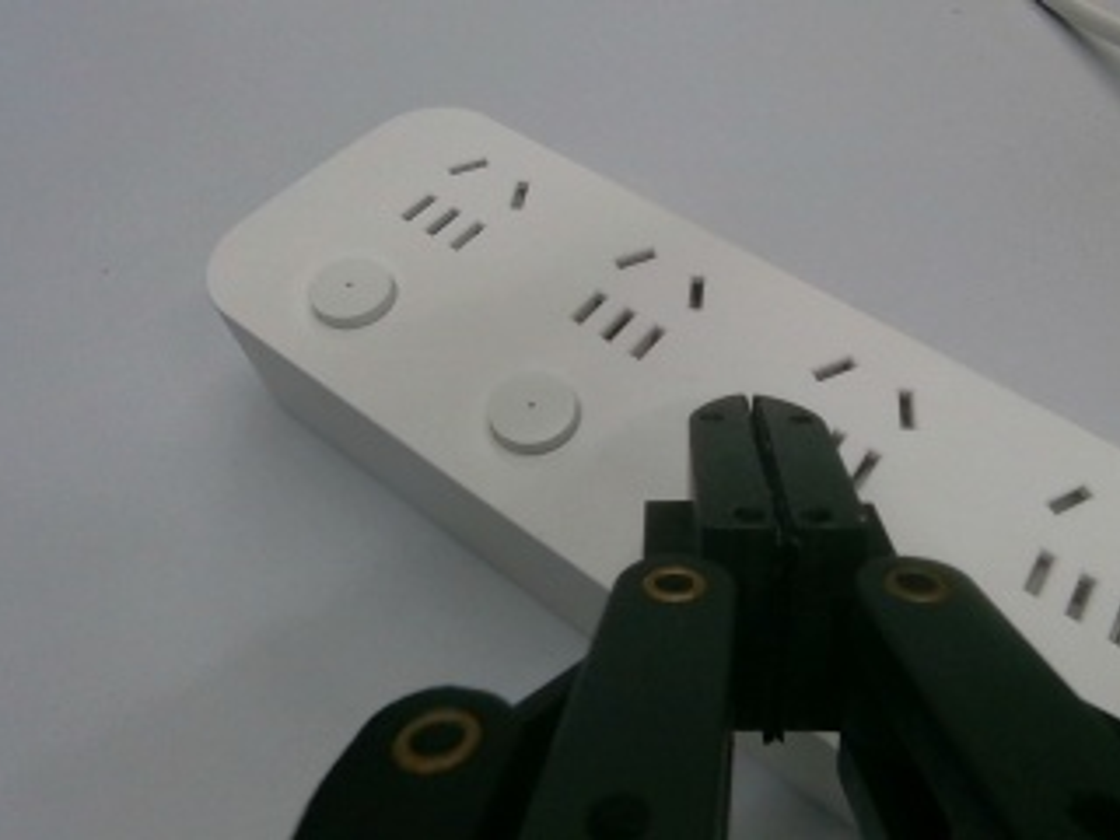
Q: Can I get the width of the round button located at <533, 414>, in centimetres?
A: Around 1.4 cm.
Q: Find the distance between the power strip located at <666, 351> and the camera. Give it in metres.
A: Around 0.130 m.
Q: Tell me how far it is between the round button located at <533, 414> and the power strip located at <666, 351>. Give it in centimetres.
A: Around 2.5 cm.
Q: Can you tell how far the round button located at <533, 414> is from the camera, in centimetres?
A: Around 12.1 cm.
